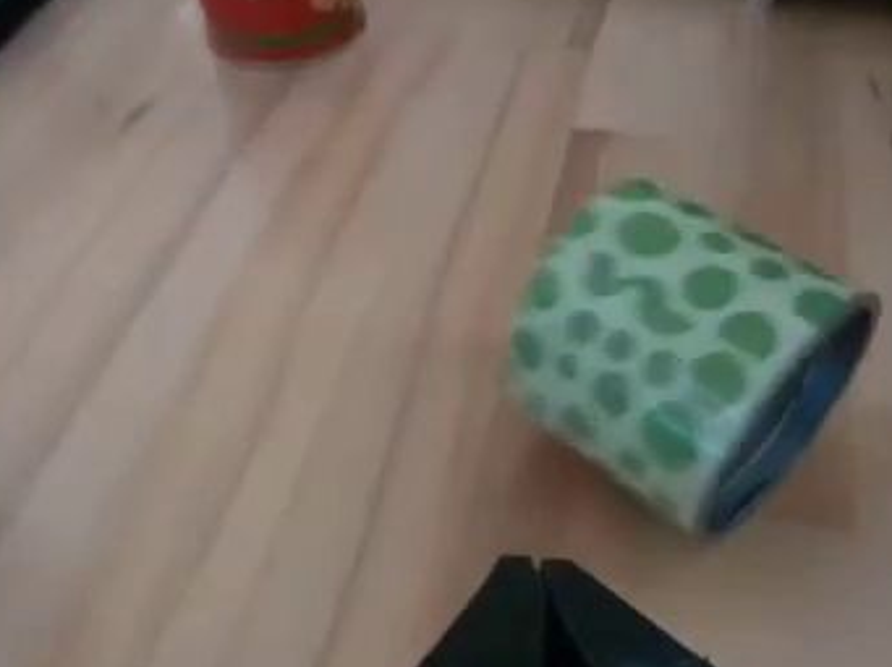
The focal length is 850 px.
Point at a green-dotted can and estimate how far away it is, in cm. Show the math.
Pixel: (694, 349)
Edges: (612, 479), (743, 228)
Span in the image = sqrt((743 - 612)^2 + (479 - 228)^2) = 283 px
True span: about 5.9 cm
Distance = focal length * true span / span in the image = 850 * 5.9 / 283 = 17.7 cm
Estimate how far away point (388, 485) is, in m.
0.217
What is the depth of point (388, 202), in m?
0.283
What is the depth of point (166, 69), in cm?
34.0
